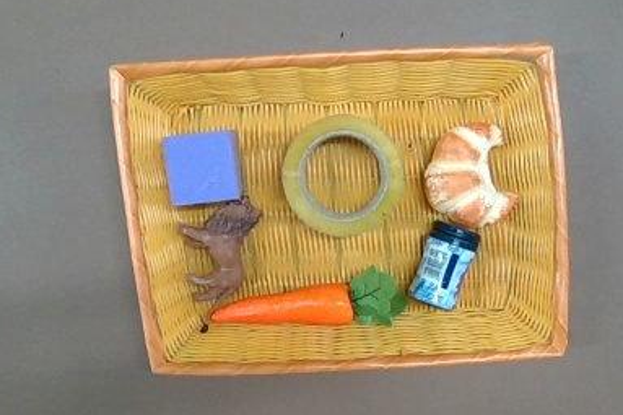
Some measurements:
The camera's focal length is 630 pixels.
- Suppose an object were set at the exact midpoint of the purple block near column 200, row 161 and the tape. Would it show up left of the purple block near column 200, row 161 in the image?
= no
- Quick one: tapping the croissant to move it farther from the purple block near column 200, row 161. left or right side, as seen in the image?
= left
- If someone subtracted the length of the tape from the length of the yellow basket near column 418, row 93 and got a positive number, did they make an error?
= no
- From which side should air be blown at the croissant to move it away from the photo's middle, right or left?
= left
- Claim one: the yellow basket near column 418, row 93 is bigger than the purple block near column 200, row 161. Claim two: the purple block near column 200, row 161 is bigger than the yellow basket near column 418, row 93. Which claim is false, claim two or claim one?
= claim two
